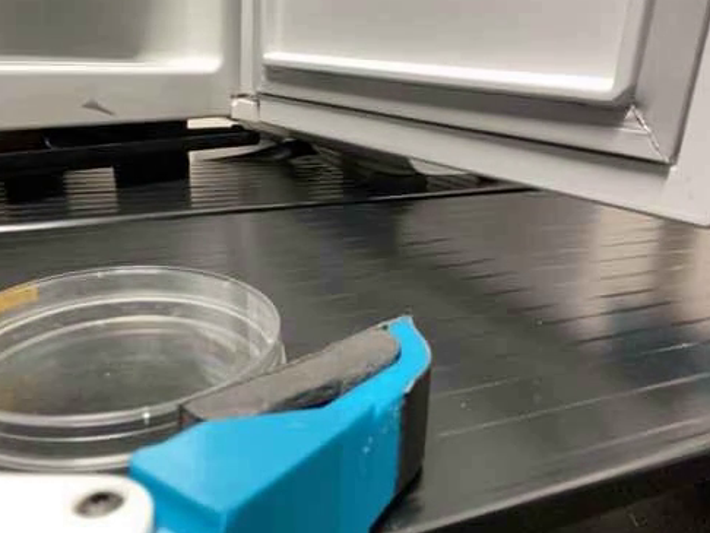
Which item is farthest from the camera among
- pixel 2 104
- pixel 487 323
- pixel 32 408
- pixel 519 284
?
pixel 2 104

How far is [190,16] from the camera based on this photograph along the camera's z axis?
1.656ft

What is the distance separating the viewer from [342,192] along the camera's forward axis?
1.484 ft

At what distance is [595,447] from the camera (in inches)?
7.00

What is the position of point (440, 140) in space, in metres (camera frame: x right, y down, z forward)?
(0.044, -0.065, 0.343)

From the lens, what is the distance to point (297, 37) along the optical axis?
0.434 meters

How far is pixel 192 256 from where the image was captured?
1.014 feet

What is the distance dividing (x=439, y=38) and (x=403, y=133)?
5.5 centimetres

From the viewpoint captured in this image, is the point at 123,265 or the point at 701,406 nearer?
the point at 701,406

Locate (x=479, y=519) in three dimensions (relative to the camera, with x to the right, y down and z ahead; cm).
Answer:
(2.8, 5.7, 15.0)

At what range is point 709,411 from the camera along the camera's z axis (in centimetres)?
19.9

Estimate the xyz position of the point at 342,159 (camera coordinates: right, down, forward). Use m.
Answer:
(-0.011, -0.092, 0.565)

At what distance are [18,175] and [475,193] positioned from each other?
0.300 metres

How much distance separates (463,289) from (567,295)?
4.3cm

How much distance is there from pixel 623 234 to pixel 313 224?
174 mm

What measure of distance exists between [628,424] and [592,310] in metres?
0.087

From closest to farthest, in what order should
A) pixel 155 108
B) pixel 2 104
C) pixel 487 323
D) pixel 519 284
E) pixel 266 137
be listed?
pixel 487 323 < pixel 519 284 < pixel 2 104 < pixel 155 108 < pixel 266 137

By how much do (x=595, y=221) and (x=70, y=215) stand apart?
12.16 inches

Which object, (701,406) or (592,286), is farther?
(592,286)

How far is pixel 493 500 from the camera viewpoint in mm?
154

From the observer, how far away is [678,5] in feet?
0.777

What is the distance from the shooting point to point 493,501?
0.504 ft

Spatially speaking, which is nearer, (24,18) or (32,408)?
(32,408)
